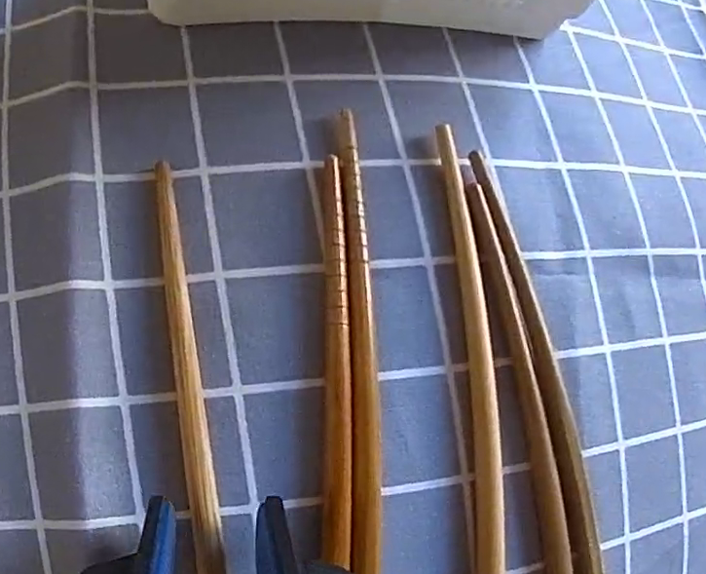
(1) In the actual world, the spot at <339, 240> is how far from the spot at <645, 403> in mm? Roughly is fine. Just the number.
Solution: 103
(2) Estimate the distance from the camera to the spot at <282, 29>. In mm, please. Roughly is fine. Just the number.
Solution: 161
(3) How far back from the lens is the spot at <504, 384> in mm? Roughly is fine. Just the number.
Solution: 150
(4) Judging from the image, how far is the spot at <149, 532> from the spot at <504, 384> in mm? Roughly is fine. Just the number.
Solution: 95
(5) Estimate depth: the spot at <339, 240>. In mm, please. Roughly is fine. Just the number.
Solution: 144
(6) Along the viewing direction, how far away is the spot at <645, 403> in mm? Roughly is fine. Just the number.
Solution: 162
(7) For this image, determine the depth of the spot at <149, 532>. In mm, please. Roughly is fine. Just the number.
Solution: 96
